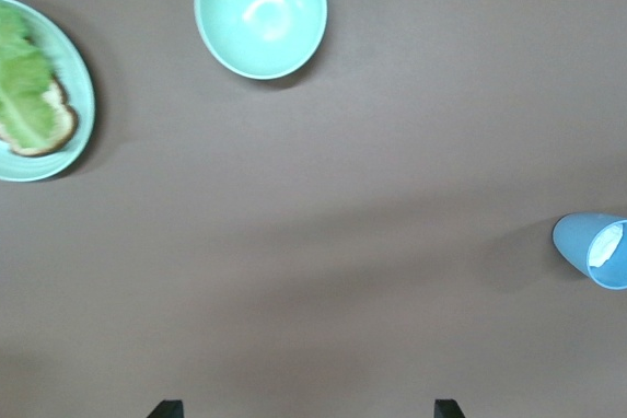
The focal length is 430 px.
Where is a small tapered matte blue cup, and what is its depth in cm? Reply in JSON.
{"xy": [605, 251], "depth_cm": 51.5}
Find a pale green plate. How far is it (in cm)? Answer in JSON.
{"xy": [77, 85], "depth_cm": 49.0}
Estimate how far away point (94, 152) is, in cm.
51.7
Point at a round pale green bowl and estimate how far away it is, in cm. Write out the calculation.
Position in the image: (260, 23)
Edge pixels: (198, 31), (325, 31)
Span in pixels = 325 - 198 = 127 px
Real span: about 13.1 cm
Distance from the camera = focal length * real span / span in pixels = 430 * 13.1 / 127 = 44.4 cm
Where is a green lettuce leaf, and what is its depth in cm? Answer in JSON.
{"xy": [18, 64], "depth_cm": 46.1}
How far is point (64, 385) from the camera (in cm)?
60.7
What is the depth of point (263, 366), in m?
0.600
